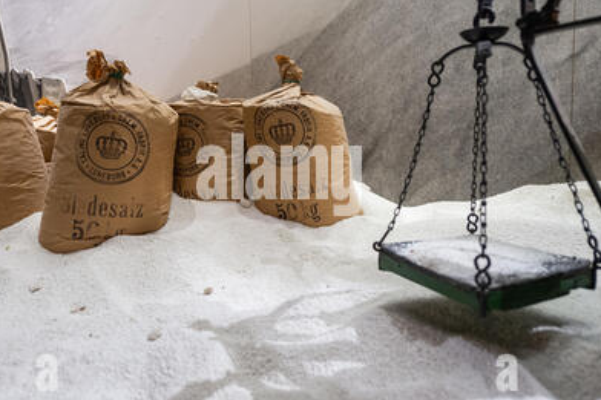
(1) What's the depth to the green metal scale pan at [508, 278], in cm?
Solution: 128.6
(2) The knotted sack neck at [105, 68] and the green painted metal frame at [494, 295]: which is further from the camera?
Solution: knotted sack neck
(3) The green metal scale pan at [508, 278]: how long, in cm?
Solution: 56.5
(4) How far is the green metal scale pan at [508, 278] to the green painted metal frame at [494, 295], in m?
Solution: 0.114
